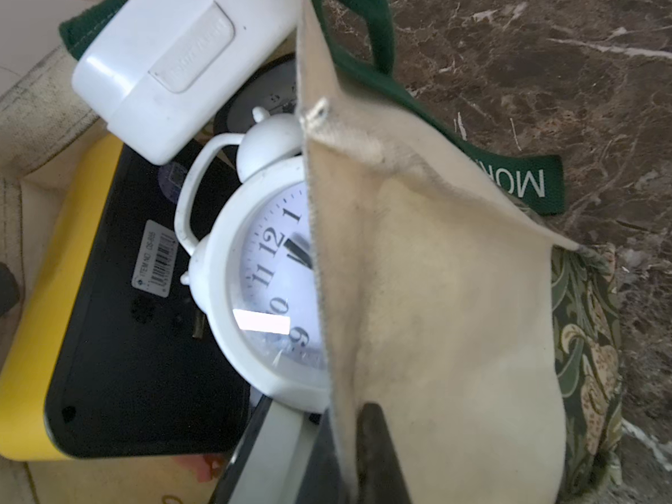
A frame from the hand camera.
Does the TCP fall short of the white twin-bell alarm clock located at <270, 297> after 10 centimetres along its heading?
no
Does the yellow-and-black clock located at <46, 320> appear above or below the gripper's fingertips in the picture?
above
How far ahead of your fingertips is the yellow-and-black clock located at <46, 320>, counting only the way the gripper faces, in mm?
49 millimetres
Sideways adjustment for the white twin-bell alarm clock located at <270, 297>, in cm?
3.1 centimetres left
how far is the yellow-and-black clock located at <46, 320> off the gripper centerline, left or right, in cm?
11.8 centimetres left
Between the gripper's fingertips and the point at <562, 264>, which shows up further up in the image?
the point at <562, 264>
